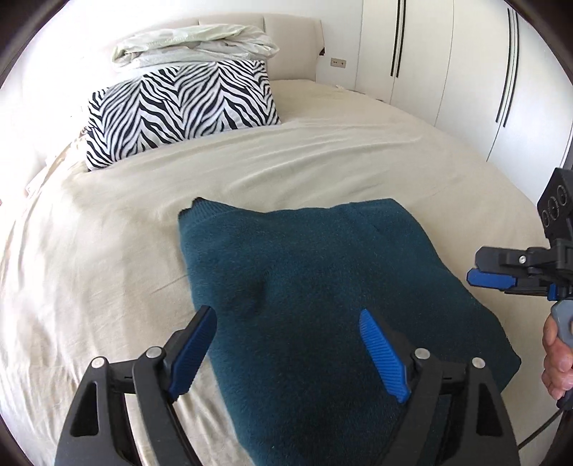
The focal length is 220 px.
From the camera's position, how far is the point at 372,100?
2.923ft

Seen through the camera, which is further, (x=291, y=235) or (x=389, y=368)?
(x=291, y=235)

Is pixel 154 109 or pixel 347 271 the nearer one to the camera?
pixel 347 271

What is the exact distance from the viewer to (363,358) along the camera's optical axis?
12.7 centimetres

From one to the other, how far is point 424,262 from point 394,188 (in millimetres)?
182

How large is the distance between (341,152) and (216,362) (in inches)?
15.80

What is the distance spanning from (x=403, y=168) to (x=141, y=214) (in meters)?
0.465

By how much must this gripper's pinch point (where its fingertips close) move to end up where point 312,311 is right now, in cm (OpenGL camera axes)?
(1.8, -0.9, -2.0)

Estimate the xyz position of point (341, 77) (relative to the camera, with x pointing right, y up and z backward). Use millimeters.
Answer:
(516, 1623, -1575)

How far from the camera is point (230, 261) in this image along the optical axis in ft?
0.586

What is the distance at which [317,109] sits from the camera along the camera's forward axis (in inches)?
25.84

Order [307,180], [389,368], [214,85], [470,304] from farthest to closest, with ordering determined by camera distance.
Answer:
1. [214,85]
2. [307,180]
3. [470,304]
4. [389,368]

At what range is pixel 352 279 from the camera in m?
0.170

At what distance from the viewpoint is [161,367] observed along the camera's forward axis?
0.204 ft

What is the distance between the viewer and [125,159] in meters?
0.425

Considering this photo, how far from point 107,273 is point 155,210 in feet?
0.376

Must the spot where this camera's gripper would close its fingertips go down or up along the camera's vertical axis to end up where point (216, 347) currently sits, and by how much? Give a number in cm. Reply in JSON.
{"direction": "down", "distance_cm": 3.3}

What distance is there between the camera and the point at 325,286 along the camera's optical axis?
165 millimetres

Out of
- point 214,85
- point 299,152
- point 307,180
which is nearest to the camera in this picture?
point 307,180

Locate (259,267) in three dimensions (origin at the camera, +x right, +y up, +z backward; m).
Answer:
(-0.022, -0.014, -0.176)

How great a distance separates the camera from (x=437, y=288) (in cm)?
16.1

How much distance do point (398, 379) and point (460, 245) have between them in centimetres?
27.6

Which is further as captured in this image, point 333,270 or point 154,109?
point 154,109

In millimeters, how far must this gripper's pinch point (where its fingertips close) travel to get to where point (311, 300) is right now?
32

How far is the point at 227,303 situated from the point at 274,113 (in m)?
0.571

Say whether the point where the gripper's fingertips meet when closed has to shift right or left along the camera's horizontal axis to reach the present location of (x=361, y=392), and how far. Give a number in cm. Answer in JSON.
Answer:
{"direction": "right", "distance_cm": 4.7}

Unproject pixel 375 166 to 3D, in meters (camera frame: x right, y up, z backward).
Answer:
(0.163, 0.152, -0.365)
